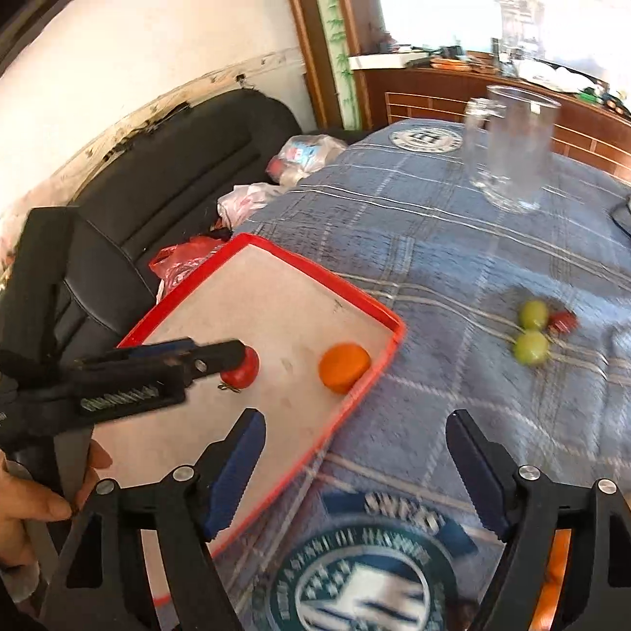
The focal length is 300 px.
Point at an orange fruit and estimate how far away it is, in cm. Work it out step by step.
Position in the image: (344, 362)
Endpoints: (325, 385), (360, 346)
Span in the image = √((360 - 325)² + (385 - 346)²) = 52 px
Actual span ≈ 3.5 cm
Distance from the camera = focal length × actual span / span in the image = 300 × 3.5 / 52 = 20.2 cm
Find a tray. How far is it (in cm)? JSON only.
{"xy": [255, 292], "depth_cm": 27.2}
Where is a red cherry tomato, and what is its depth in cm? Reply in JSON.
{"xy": [242, 377], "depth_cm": 20.4}
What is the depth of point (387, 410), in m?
0.202
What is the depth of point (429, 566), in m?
0.137
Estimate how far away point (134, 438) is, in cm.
20.2
